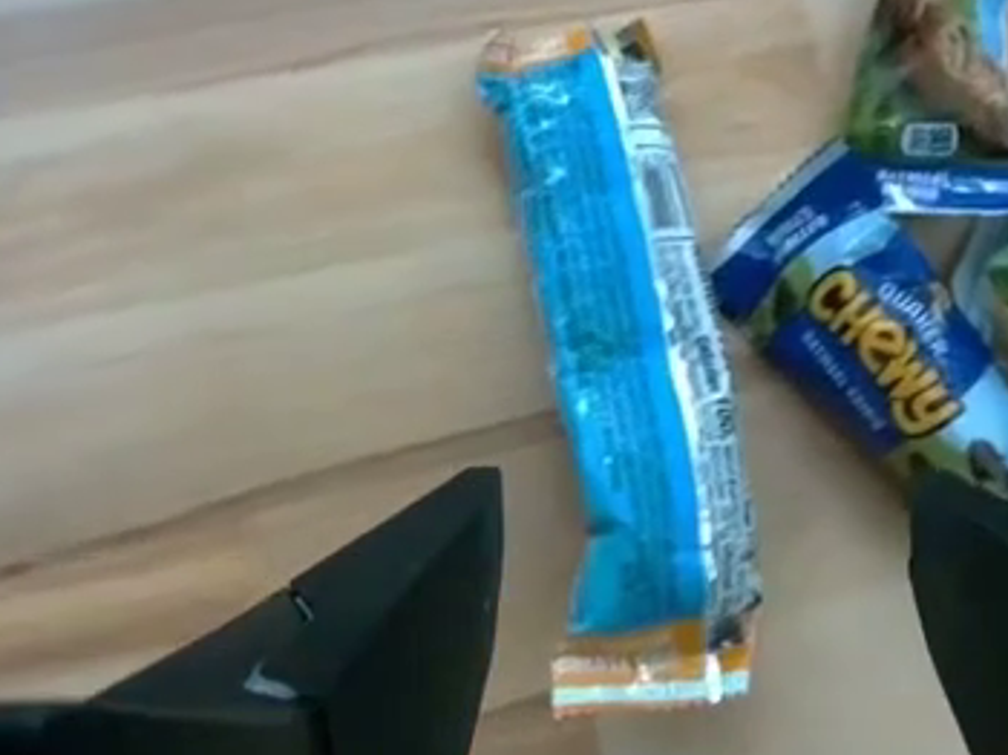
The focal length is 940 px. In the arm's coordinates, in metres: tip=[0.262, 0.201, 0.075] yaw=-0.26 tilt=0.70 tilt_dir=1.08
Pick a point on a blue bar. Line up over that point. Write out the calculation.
Blue bar: pixel (629, 367)
Going straight down, the gripper lands at: (632, 553)
Error right in the image ≈ 0.000 m
Error up in the image ≈ 0.033 m
Image right, in the arm's axes = (cos(yaw), sin(yaw)) = (cos(-0.26), sin(-0.26)) = (0.966, -0.257)
Image up, in the arm's axes = (-sin(yaw), cos(yaw)) = (0.257, 0.966)
Move = error right · image right + error up · image up = 0.000 · (0.966, -0.257) + 0.033 · (0.257, 0.966) = (0.008, 0.032) m
New position = tip + move = (0.262, 0.201) + (0.008, 0.032) = (0.270, 0.233) m
Distance to move = √(0.008² + 0.032²) = 0.033 m
Already lined up (within 0.02 m)? 0.033 ≥ 0.02, so no
